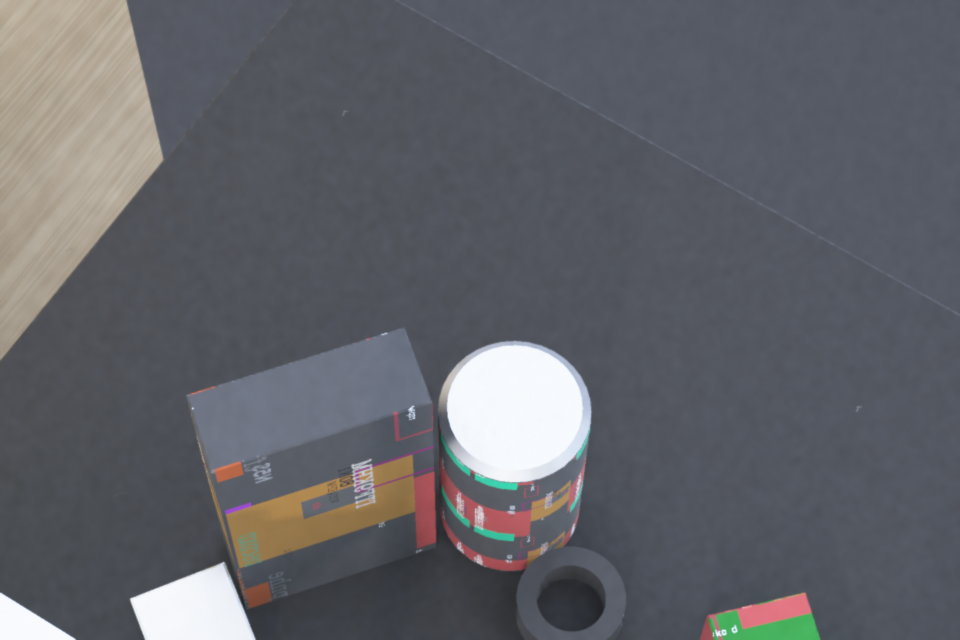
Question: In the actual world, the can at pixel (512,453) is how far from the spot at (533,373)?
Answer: They're about 3.8 cm apart.

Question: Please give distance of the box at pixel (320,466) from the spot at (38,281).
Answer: Estimated: 65.4 cm.

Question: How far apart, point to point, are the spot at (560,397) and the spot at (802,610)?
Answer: Roughly 15.5 cm in a straight line.

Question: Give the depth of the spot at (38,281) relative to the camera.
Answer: Roughly 157.0 cm from the viewpoint.

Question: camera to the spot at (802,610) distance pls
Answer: That's 105.0 cm.

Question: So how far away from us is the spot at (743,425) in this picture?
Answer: 112.9 cm, roughly.

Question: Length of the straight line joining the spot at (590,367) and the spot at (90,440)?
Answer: About 24.5 cm apart.

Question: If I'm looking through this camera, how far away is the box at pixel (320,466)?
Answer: 96.4 cm from the camera.

